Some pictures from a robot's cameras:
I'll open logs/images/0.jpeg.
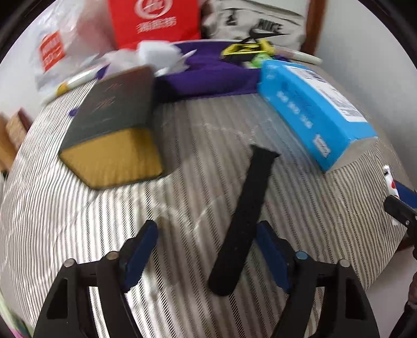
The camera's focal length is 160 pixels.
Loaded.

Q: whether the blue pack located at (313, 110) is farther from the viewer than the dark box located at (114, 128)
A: yes
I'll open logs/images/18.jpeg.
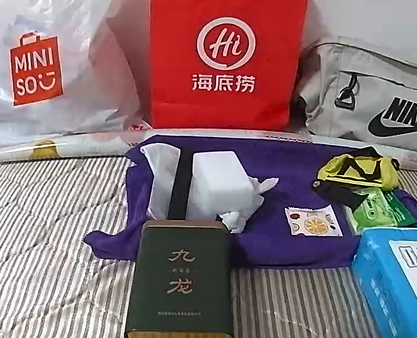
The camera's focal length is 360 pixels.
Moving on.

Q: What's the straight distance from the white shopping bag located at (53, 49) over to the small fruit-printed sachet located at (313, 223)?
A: approx. 16.6 inches
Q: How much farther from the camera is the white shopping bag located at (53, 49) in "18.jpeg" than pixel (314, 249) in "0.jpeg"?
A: 13.9 inches
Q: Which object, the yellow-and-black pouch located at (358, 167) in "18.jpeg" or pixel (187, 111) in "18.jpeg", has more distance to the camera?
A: pixel (187, 111) in "18.jpeg"
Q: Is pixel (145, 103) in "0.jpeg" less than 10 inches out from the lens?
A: yes
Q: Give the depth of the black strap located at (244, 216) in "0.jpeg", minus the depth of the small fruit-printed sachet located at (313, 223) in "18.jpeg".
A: -11.5 inches
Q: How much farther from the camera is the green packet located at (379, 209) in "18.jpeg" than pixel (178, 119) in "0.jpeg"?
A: 8.3 inches
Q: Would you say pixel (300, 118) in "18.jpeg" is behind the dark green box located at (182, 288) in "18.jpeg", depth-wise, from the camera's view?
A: yes
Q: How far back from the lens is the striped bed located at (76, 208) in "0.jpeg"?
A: approx. 4.7 inches
